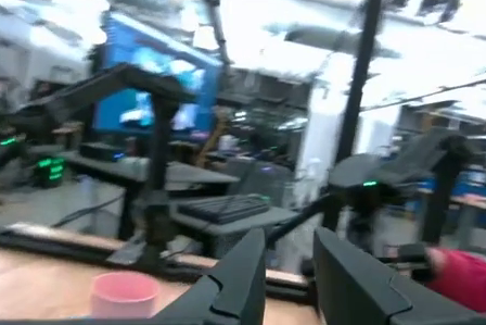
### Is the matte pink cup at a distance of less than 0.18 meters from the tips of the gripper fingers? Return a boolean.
False

